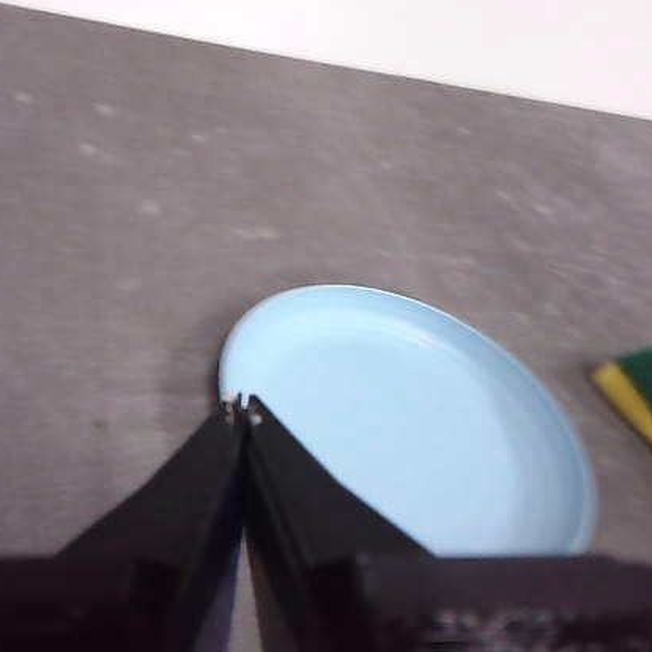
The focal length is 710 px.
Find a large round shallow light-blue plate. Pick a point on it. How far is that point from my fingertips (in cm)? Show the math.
Where the fingertips would meet: at (247, 447), depth ≈ 12.3 cm
Large round shallow light-blue plate: at (424, 416), depth ≈ 41.2 cm
Ahead = object depth - fingertip depth = 41.2 - 12.3 = 28.9 cm
Right of the fingertips ≈ 10.4 cm
Down from the fingertips ≈ 5.2 cm
Total distance = √(ahead² + right² + down²) = √(28.9² + 10.4² + 5.2²) = 31.2 cm
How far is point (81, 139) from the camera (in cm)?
55.7
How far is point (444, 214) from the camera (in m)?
0.623
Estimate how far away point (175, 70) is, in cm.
70.9
